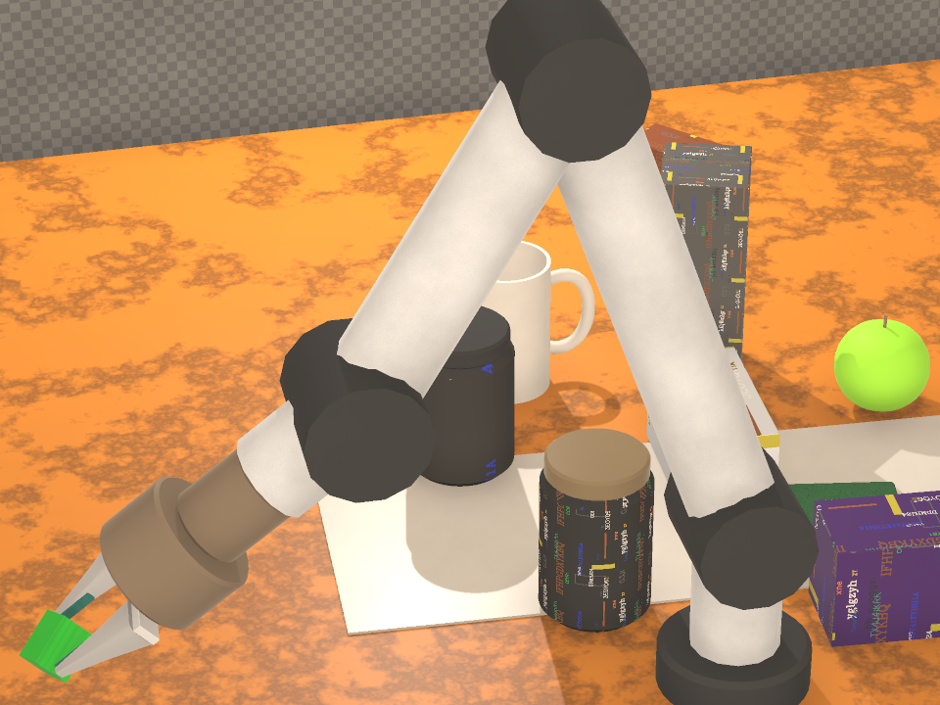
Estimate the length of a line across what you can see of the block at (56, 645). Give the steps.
Actual size: about 3.5 cm
Endpoints: (42, 670), (71, 621)
Size in pixels = sqrt((71 - 42)^2 + (670 - 621)^2) = 57 px
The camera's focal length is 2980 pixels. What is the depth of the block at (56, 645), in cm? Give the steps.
Depth = focal length * actual size / size in pixels = 2980 * 3.5 / 57 = 183.0 cm
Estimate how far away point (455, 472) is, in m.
2.180
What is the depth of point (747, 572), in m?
1.892
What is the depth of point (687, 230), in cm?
218.5
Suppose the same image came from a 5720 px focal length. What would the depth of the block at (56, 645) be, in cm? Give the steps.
Depth = focal length * actual size / size in pixels = 5720 * 3.5 / 57 = 351.2 cm
